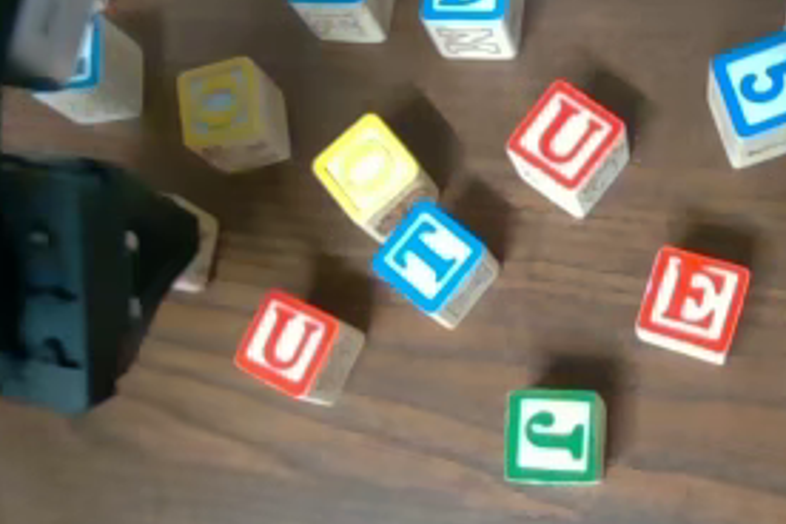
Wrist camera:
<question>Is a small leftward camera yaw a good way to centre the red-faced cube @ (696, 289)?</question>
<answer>no</answer>
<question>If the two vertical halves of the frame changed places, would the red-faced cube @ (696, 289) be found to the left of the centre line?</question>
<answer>yes</answer>
